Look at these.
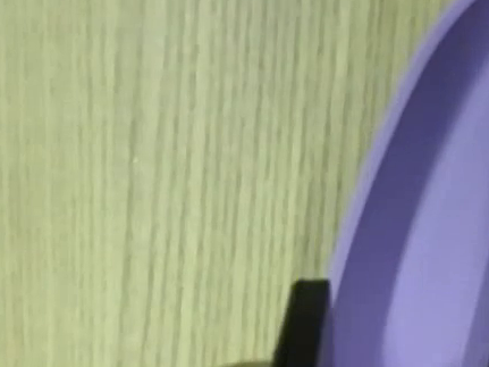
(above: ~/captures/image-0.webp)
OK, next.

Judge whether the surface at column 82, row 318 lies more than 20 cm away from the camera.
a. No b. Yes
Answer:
b
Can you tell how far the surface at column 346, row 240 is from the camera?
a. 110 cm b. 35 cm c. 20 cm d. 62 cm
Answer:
c
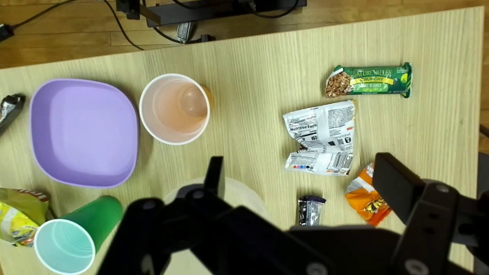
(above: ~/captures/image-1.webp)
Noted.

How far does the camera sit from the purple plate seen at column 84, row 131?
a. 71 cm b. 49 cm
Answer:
b
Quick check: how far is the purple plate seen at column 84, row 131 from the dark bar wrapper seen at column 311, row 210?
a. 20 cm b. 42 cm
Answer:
b
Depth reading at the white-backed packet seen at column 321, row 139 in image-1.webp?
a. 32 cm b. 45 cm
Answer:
b
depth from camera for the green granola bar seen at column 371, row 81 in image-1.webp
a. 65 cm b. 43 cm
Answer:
b
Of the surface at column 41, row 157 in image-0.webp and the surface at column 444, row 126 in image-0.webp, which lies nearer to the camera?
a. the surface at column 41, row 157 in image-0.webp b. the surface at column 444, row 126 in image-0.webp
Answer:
b
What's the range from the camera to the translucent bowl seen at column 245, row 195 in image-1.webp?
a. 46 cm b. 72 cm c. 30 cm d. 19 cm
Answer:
a
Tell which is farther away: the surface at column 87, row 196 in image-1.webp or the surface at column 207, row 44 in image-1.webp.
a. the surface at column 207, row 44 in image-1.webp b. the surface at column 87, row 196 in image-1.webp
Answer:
b
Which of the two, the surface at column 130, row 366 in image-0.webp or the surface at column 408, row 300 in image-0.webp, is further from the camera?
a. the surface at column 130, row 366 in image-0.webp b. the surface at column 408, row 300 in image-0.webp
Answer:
a
